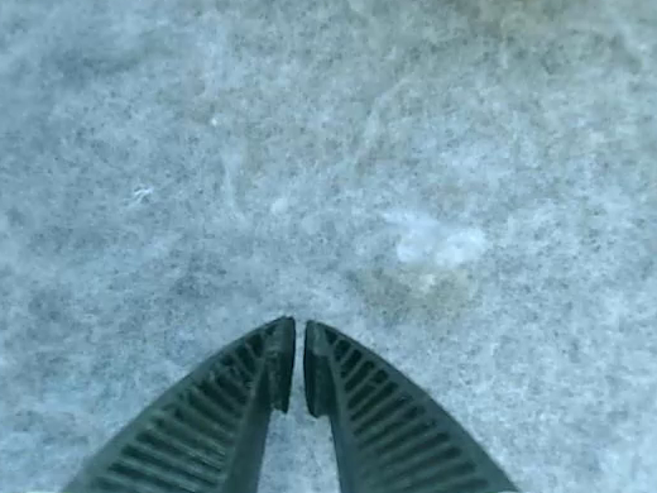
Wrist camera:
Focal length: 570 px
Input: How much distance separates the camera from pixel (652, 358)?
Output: About 133 mm.
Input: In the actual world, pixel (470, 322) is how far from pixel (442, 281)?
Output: Approximately 12 mm.
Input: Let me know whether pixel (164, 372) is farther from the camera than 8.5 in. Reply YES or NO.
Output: NO.
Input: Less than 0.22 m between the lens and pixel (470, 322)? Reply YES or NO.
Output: YES.
